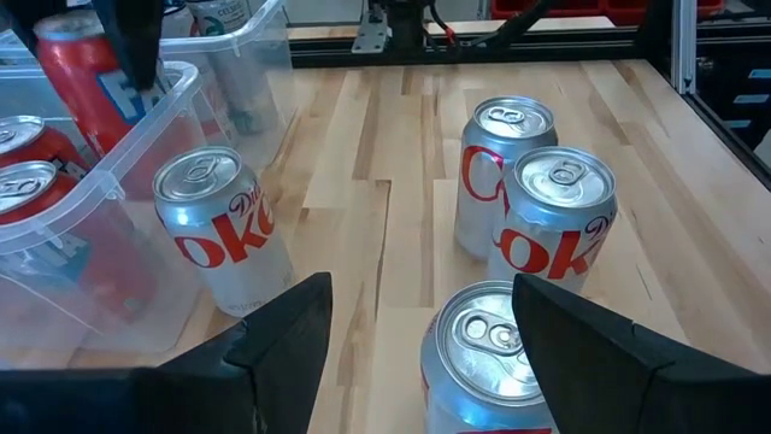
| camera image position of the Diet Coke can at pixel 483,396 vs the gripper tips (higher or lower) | lower |
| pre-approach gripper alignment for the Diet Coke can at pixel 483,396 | 2.3 cm right, then 4.9 cm down |
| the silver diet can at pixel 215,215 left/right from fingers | 11.3 cm left |
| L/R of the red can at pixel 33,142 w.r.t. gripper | left |
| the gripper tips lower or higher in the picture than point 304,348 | higher |
